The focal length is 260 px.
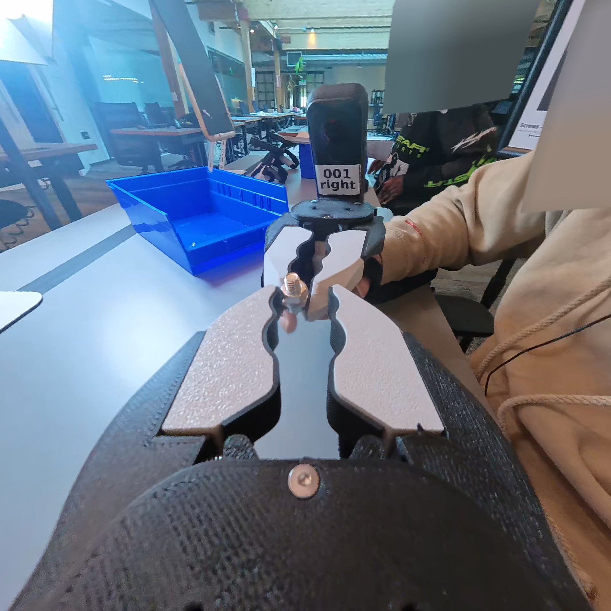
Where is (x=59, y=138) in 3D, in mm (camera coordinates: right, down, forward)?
(-3669, -2483, 3821)

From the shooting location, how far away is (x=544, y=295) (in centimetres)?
23.3

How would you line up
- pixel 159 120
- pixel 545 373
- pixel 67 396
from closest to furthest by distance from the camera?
pixel 545 373, pixel 67 396, pixel 159 120

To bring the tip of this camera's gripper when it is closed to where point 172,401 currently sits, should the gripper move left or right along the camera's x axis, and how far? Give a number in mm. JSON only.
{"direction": "left", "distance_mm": 35}

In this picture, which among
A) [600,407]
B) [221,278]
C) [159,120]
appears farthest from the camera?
[159,120]

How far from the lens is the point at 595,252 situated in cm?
20.9

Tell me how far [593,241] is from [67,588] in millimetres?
337

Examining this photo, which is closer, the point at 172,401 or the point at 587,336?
the point at 172,401

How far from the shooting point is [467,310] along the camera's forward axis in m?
0.462

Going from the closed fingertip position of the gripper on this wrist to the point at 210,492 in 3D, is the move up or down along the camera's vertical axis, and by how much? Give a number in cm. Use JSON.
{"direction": "down", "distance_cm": 4.4}

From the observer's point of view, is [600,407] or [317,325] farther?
[317,325]

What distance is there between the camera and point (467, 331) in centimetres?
42.5

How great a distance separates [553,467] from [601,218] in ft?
0.661

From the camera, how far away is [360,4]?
4835 mm

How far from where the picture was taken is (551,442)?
18.3cm

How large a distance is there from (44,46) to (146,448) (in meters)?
0.756

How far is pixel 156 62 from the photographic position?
4.768m

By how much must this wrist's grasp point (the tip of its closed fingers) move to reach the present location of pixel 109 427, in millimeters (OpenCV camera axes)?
(-47, 39, -82)

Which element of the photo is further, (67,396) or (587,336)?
(67,396)

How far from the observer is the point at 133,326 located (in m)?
0.316

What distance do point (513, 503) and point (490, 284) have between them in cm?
81.6

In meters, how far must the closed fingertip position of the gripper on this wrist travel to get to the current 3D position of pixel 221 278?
0.295

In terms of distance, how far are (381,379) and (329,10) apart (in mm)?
7499

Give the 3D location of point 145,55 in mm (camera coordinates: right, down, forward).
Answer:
(-2908, -4541, 4662)

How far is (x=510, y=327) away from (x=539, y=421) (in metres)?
0.092

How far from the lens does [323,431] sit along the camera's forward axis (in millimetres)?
215

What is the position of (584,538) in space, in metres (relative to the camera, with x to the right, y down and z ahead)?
(0.182, 0.152, 0.167)
